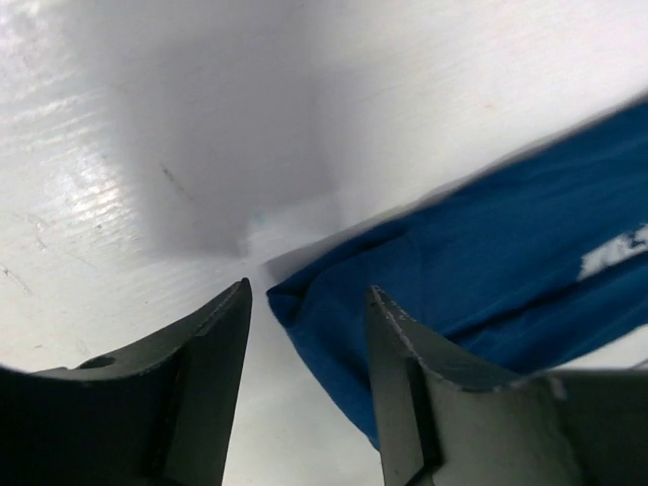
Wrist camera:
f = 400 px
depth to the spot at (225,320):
11.2 centimeters
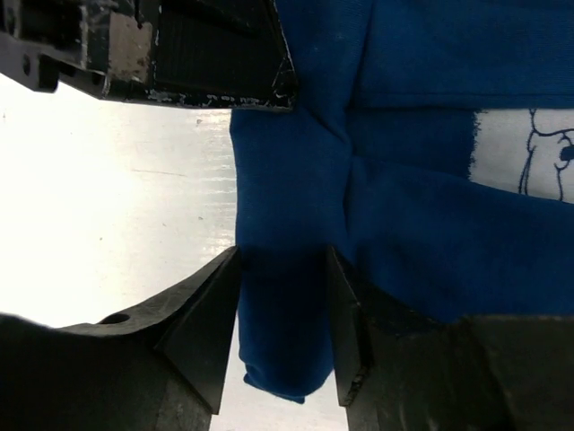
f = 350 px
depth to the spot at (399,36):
13.7 centimeters
